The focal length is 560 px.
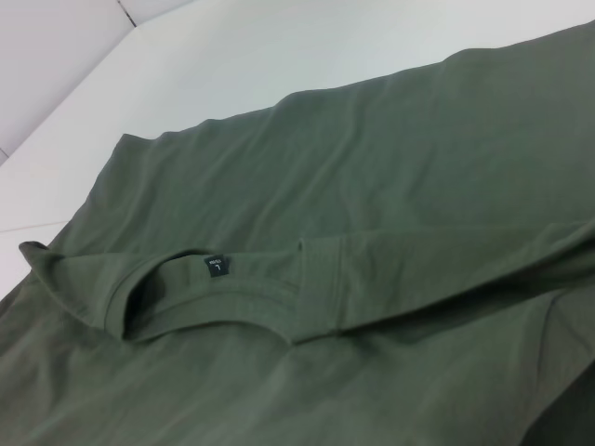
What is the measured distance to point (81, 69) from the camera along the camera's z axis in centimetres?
110.3

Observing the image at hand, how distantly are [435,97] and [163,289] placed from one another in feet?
0.88

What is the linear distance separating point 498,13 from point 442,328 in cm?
35.4

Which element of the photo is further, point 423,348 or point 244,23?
point 244,23

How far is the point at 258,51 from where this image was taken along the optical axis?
0.75 meters

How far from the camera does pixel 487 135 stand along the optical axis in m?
0.40

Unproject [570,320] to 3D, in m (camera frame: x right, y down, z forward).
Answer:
(0.122, 0.043, 0.260)

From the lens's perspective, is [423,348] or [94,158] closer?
[423,348]

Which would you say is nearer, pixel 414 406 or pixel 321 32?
pixel 414 406

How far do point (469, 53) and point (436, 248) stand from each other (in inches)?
9.33

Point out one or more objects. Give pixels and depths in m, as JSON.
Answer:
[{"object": "shirt", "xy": [372, 186], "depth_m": 0.415}]

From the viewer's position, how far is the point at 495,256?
1.007ft

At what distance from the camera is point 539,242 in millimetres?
303

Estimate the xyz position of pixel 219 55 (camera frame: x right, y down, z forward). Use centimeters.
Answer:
(-11.9, -24.7, 81.5)

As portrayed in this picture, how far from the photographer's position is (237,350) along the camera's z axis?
34.9cm

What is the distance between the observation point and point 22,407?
402 mm

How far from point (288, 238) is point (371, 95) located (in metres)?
0.18

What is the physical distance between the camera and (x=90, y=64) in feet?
3.68
